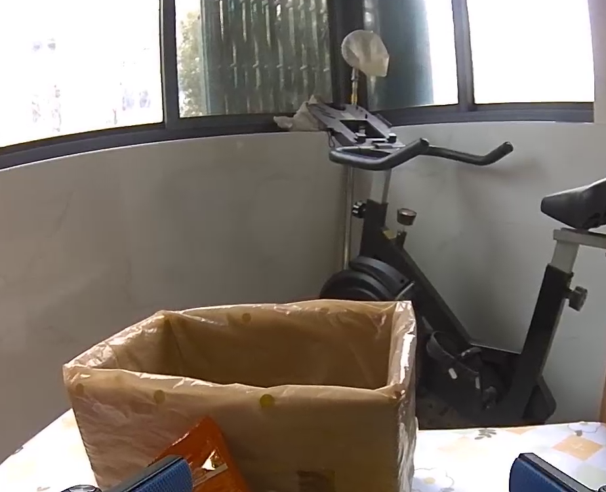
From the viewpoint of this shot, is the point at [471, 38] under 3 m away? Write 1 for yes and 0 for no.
1
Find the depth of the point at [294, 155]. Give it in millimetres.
Its depth is about 1728 mm.
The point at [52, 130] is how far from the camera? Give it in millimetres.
About 1390 mm from the camera.
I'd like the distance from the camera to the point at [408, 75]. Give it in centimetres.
Approximately 182.2 cm.
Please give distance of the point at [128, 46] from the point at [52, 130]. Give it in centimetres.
~37.5 cm
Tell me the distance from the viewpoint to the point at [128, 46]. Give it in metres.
It's 1.508 m away.
